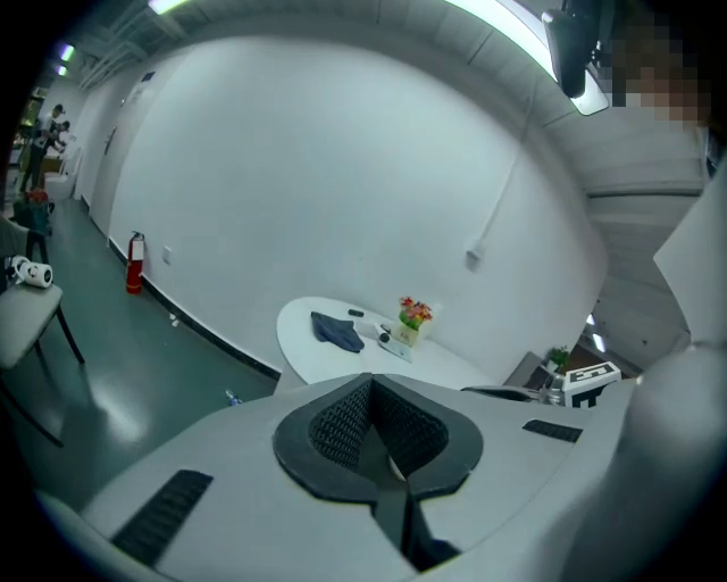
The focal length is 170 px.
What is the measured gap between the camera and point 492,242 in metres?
0.844

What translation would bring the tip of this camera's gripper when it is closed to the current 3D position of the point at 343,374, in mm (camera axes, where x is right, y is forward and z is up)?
(-67, 268, -145)

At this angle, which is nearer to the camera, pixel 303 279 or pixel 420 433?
pixel 420 433

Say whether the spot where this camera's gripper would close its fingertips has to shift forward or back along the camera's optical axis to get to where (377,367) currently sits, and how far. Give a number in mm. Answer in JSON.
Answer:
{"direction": "forward", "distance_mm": 363}

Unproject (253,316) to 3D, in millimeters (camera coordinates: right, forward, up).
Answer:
(-659, 876, -151)

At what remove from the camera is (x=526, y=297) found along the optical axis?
939mm

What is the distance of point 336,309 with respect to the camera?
0.690m

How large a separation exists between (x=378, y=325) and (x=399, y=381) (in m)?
0.648

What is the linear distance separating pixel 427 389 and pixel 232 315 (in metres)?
1.158

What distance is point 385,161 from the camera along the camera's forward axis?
72.2 centimetres

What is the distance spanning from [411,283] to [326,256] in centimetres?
45.3

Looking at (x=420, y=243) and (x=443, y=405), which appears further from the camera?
(x=420, y=243)

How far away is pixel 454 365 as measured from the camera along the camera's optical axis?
795 millimetres

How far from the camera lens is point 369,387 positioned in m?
0.100

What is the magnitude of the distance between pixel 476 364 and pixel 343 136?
1588mm

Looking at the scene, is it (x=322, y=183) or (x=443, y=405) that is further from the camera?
(x=322, y=183)

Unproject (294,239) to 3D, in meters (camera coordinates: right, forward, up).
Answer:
(-0.364, 0.791, 0.252)

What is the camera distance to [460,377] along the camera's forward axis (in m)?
0.681

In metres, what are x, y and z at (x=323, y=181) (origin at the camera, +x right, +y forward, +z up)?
(-0.219, 0.731, 0.525)

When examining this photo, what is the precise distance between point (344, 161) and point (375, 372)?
89.7cm

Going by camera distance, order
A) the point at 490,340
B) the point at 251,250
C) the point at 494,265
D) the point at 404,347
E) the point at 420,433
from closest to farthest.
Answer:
the point at 420,433, the point at 404,347, the point at 251,250, the point at 494,265, the point at 490,340

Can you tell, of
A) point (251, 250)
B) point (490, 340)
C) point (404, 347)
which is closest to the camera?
point (404, 347)

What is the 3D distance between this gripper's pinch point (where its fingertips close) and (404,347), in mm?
613

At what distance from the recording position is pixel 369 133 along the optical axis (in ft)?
2.225

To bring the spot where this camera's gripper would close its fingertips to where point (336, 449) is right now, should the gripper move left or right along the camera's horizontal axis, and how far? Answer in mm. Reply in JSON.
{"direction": "left", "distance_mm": 24}

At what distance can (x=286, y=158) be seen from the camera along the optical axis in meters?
0.686

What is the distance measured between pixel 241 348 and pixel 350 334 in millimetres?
887
